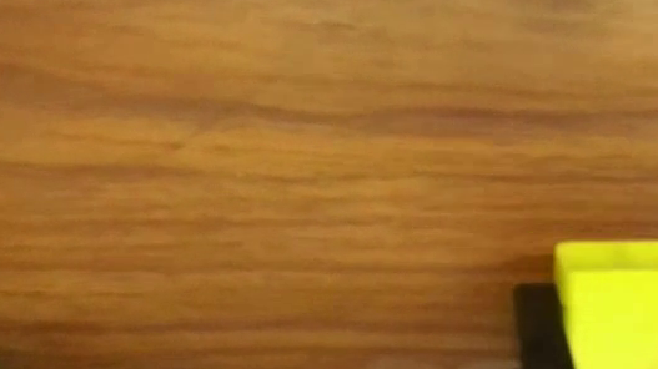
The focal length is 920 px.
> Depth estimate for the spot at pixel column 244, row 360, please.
20.7 cm.
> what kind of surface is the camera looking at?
Brown wood-grain surface
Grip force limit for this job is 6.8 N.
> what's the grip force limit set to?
The grip force limit is 6.8 N.
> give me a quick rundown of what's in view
Most of the view is a bare brown surface with wood grain running side to side. In the bottom right corner there's a bright yellow, blocky piece with something black beside it, both cut off by the frame. The picture is a bit blurry.
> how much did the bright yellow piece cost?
Can't tell its price from a photo.
